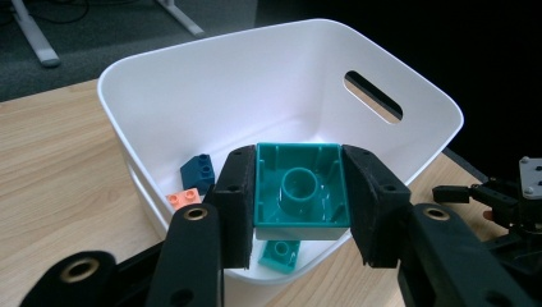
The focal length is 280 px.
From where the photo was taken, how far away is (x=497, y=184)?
329 millimetres

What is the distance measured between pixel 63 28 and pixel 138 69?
165.6 centimetres

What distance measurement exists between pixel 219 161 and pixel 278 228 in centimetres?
24.2

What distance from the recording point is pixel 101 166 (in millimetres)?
295

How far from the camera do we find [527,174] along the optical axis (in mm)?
257

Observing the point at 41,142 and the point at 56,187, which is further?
the point at 41,142

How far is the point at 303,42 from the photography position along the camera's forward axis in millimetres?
306

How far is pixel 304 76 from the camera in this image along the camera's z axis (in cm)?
34.1

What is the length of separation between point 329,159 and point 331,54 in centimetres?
25.3

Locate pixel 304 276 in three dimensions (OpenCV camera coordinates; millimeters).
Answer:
(33, 121, 272)

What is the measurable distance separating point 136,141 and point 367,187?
21.2 centimetres

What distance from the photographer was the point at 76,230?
251 millimetres

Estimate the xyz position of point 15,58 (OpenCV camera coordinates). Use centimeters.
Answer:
(-112.1, -42.1, 121.1)

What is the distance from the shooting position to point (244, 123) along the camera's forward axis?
339mm

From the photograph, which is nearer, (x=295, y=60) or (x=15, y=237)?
(x=15, y=237)

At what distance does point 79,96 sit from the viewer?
346mm

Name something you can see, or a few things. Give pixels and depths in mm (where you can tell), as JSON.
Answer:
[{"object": "dark blue brick", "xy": [198, 172], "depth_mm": 276}, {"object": "small teal brick", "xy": [280, 255], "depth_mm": 258}, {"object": "orange brick", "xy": [184, 198]}]

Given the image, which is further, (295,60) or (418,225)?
(295,60)
